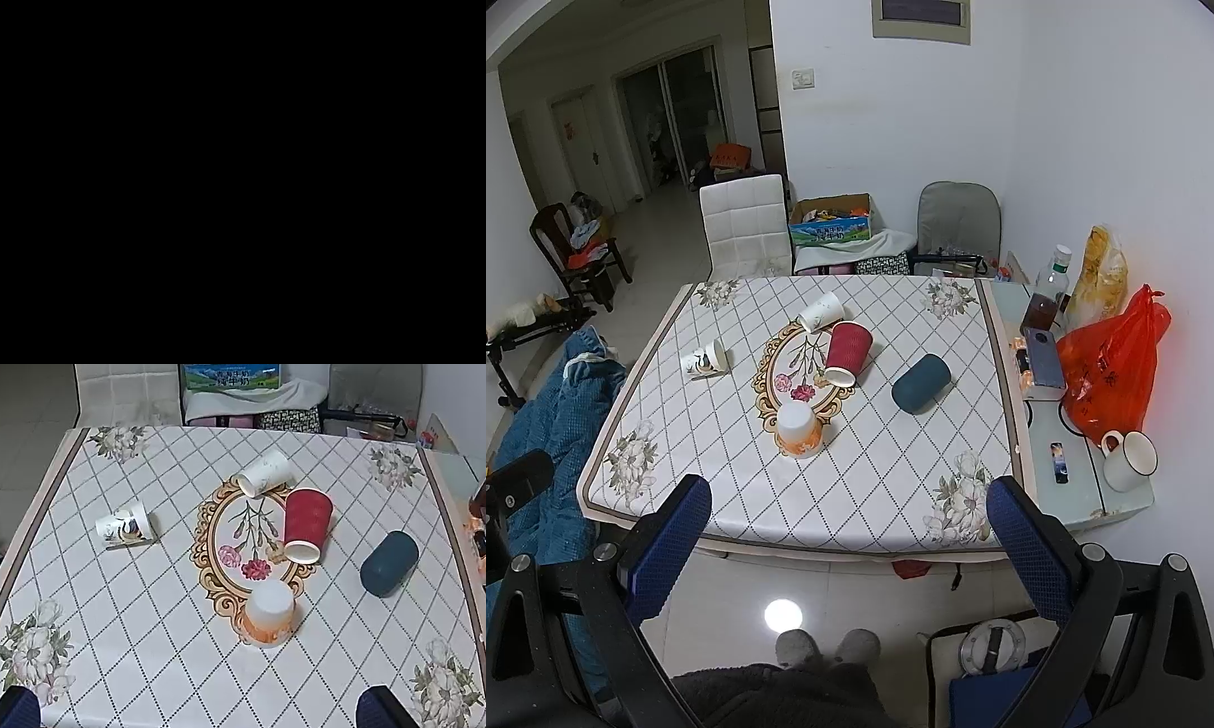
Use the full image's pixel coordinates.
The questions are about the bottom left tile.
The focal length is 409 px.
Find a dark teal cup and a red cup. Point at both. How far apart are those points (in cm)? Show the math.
Dark teal cup: at (390, 561), depth ~ 60.7 cm
Red cup: at (308, 524), depth ~ 65.0 cm
Offset in the image plane ~ 14.4 cm
Depth offset = 65.0 - 60.7 = 4.3 cm
Total distance = sqrt(offset in the image plane**2 + depth offset**2) = sqrt(14.4**2 + 4.3**2) = 15.0 cm
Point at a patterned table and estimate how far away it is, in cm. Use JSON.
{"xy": [153, 671], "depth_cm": 57.1}
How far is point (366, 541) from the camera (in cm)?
71.0
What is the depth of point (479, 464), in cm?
87.1
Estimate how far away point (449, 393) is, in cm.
115.0
